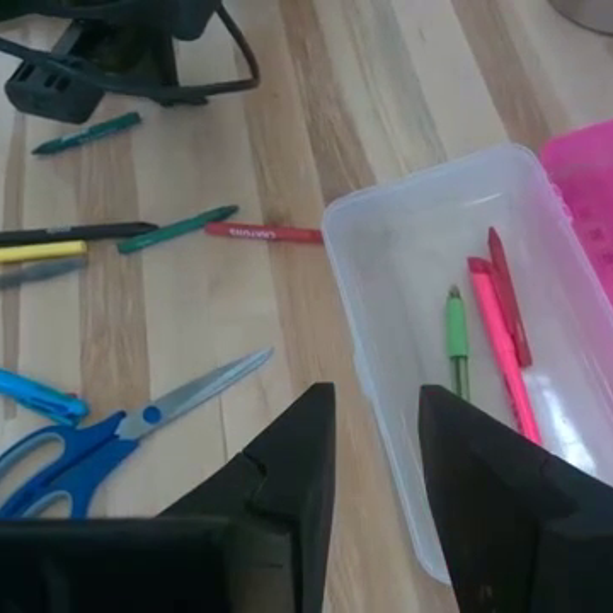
From the fingertips, the distance to the dark green pen at pixel column 113, row 126 comes to 0.395 metres.
To bring the tool in line with the red crayon at pixel column 239, row 230, nudge it left.
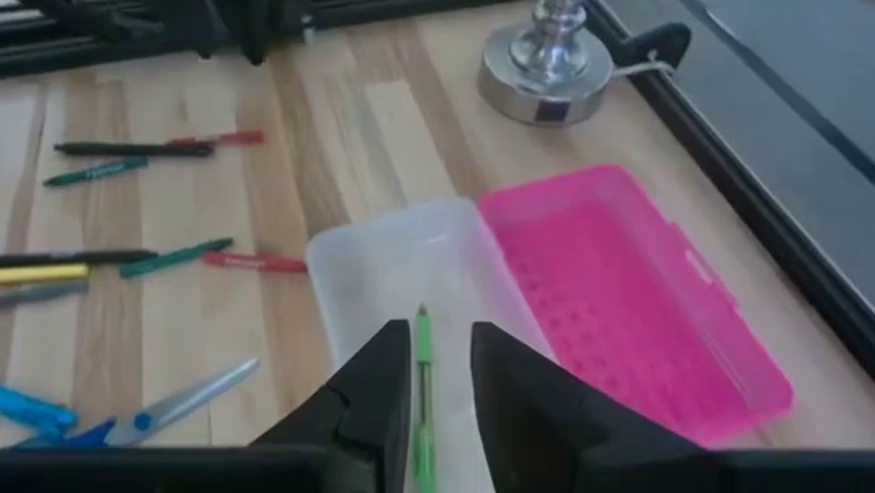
From the fingertips, the distance to the green pen at pixel column 111, row 168 comes to 0.445 metres.
To bring the tool in line with the black pen at pixel column 99, row 256, nudge it left.
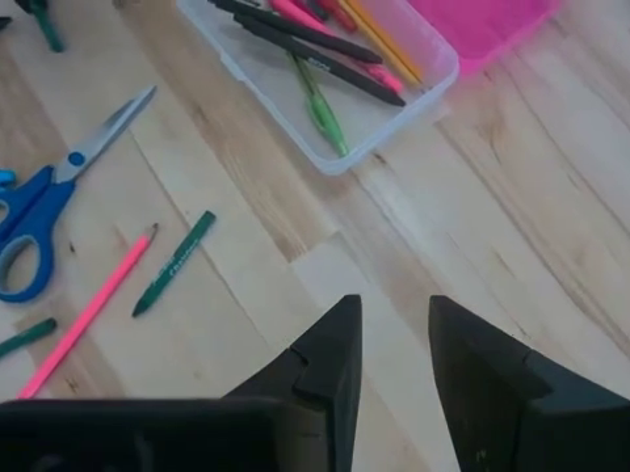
From the fingertips, the distance to the yellow pencil at pixel column 376, row 34 comes to 0.295 metres.
To bring the tool in line with the pink pencil at pixel column 87, row 316, nudge it left.
